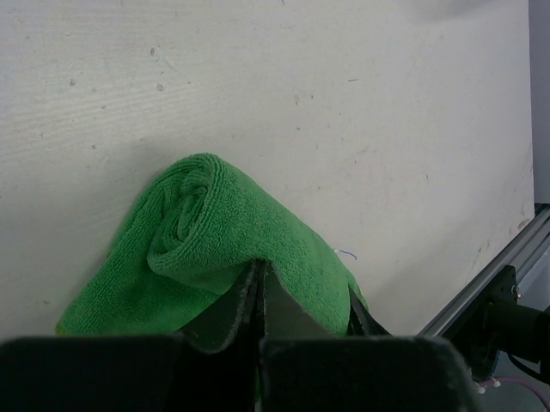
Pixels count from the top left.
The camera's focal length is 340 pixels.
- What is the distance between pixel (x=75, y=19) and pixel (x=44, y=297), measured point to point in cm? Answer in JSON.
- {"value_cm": 13.4}
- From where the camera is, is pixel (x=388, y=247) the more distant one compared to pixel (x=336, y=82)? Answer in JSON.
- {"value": true}
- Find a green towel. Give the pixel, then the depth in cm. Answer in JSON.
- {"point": [218, 232], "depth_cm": 12.9}
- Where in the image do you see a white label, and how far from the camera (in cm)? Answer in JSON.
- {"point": null, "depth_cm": null}
